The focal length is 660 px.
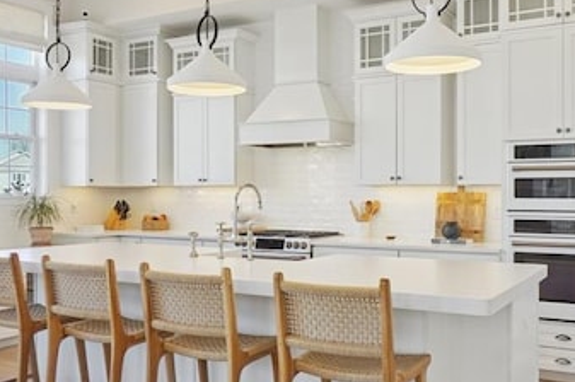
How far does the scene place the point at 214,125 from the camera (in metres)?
6.31

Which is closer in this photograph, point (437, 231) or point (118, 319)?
point (118, 319)

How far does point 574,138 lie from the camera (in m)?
4.42

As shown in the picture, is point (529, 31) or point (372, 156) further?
point (372, 156)

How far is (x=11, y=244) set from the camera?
623cm

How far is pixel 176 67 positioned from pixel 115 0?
85 centimetres

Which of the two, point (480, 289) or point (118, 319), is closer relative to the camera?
point (480, 289)

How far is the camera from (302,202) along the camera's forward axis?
6.19 meters

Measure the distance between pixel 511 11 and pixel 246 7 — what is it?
2.35 metres

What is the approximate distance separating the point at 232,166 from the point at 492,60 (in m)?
2.55

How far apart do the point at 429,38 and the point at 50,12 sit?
16.0ft

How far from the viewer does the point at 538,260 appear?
449cm

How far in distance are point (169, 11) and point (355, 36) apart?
179 cm

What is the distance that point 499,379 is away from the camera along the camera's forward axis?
2.73 m

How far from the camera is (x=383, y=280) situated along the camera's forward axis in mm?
2169

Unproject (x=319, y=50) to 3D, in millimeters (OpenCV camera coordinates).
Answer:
(286, -1228, 5748)

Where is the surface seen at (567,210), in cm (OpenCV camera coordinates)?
(191, 13, 441)

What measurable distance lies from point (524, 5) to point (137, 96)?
12.6 ft

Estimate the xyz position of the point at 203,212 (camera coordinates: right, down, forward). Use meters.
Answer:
(-0.85, 0.22, 6.77)

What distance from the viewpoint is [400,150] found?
5.32m

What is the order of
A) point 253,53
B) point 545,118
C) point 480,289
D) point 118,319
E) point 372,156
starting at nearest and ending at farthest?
point 480,289, point 118,319, point 545,118, point 372,156, point 253,53

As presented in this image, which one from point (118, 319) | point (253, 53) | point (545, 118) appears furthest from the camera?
point (253, 53)

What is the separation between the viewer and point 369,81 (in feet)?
17.9
